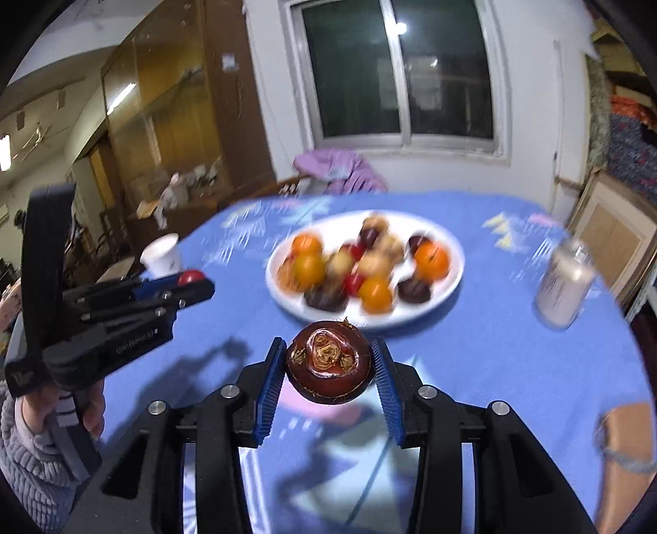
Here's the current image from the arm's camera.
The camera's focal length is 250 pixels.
<question>Give me the direct distance from the dark brown fruit at <329, 364> to the surface at <330, 485>. I need it in mm. A rough figure will do. Don't use digits.</question>
<answer>One hundred twenty-four millimetres.</answer>
<question>Would you say the dark brown fruit at <329, 364> is behind the surface at <536, 308>, depth-wise, from the camera's view? Reply YES or NO.</question>
<answer>NO.</answer>
<question>Checking: how far is the surface at <147, 318> from the surface at <432, 410> (mm)? A rough figure will do. Don't use digits.</question>
<answer>One hundred forty millimetres.</answer>
